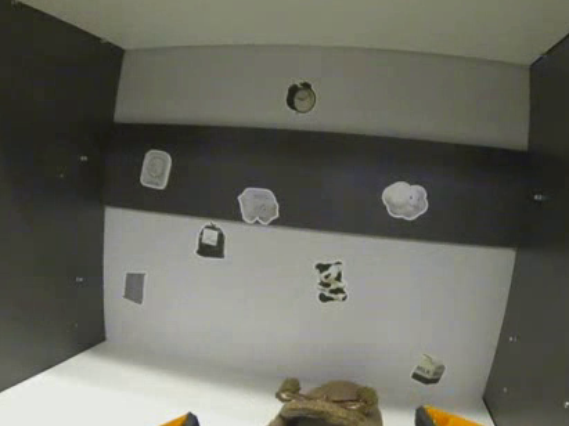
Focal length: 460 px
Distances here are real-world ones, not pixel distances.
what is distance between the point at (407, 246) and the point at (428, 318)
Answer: about 0.096 meters
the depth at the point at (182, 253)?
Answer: about 0.516 meters
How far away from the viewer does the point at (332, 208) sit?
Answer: about 0.477 meters
